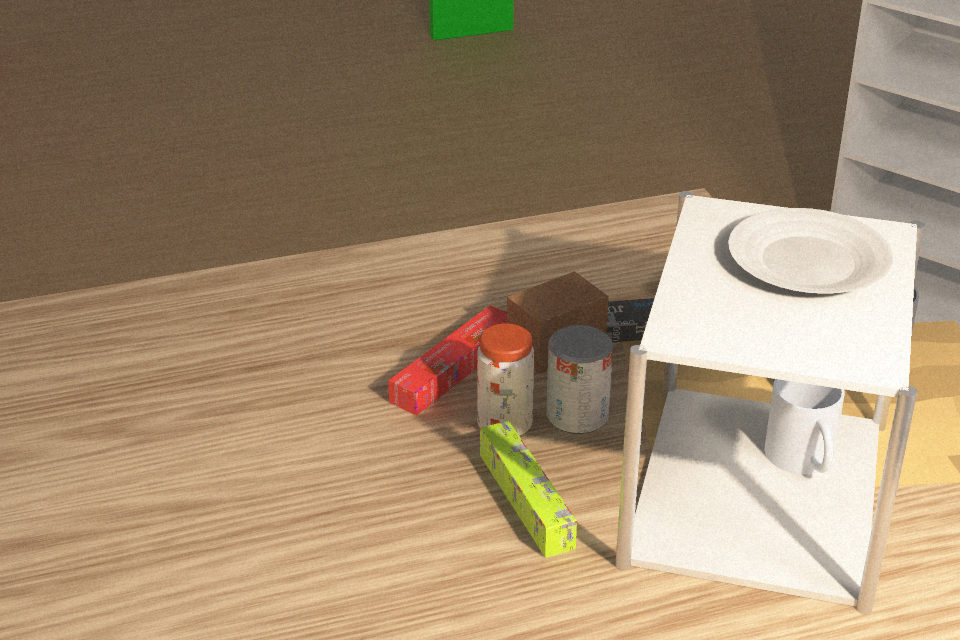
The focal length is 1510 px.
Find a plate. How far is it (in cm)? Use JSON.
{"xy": [810, 250], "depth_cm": 157.3}
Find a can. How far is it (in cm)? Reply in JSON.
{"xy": [579, 379], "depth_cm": 172.3}
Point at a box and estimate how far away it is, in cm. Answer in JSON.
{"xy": [556, 311], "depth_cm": 184.4}
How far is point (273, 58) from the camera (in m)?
4.534
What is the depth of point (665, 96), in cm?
432.3
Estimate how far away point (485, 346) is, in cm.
170.2
